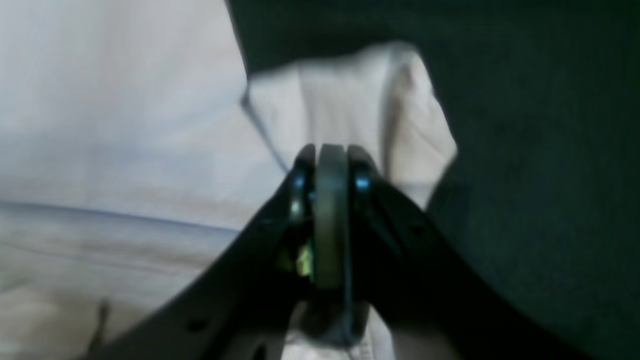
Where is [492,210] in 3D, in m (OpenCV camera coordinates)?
(0.079, 0.014, 0.158)

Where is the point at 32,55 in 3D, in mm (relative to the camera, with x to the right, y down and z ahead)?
(-145, -62, 191)

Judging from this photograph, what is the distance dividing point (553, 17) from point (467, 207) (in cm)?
8.4

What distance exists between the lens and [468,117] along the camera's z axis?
153 mm

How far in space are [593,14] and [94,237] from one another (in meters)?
0.259

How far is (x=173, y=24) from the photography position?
0.568 ft

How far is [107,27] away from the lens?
0.589 ft

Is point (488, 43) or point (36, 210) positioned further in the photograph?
point (36, 210)

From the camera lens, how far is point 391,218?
83 millimetres

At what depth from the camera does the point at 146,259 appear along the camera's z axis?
198mm

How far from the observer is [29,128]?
198 millimetres

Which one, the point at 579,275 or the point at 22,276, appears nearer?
the point at 579,275

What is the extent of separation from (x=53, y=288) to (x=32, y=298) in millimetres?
17

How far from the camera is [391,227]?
81 millimetres

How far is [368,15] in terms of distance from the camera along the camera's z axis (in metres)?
0.155

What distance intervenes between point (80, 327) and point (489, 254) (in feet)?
0.769

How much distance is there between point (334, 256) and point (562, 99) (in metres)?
0.122

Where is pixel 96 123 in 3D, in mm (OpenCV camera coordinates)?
(-114, -28, 190)

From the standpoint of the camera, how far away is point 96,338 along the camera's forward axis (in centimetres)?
21.3

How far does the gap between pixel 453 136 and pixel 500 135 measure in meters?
0.020
